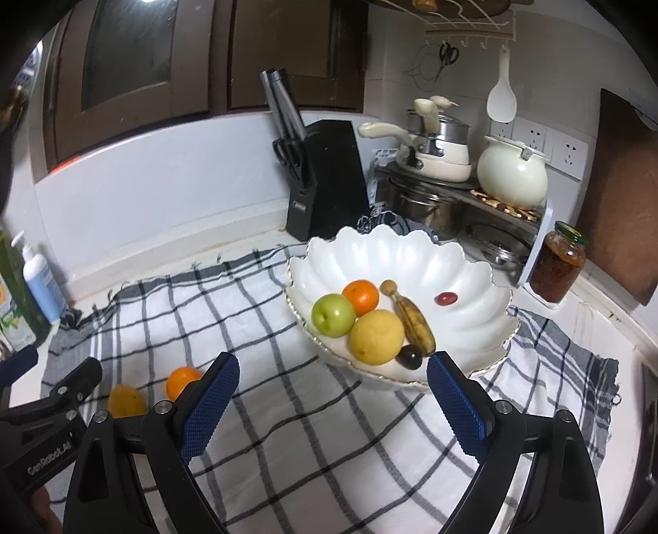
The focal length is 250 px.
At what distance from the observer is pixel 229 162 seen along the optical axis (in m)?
0.406

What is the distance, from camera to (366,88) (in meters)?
0.524

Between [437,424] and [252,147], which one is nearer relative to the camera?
[437,424]

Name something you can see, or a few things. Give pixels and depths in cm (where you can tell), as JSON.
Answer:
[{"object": "loose mango", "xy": [126, 400]}, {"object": "green apple", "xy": [332, 315], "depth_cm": 26.3}, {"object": "banana", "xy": [416, 323], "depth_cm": 27.2}, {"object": "yellow fruit", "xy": [376, 337], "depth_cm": 23.3}, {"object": "white kettle", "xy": [513, 172], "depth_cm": 34.5}, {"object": "jar", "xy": [557, 266]}]

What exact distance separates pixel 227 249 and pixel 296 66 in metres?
0.441

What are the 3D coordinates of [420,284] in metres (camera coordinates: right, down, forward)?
(0.135, 0.002, 0.377)

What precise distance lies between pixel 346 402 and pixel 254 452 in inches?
4.03

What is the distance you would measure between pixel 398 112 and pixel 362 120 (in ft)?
0.379

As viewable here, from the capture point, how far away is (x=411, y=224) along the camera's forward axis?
0.493m

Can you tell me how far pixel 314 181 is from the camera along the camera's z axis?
16.04 inches

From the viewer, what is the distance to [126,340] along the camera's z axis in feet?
0.852

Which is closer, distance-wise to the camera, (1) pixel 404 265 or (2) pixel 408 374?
(2) pixel 408 374

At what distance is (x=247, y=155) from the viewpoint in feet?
1.375

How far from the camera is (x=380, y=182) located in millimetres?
555

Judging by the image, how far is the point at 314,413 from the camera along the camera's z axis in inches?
8.63

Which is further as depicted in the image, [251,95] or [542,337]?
[251,95]

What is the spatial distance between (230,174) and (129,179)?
197 millimetres

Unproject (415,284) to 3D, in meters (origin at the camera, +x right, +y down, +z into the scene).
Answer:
(0.127, 0.002, 0.378)
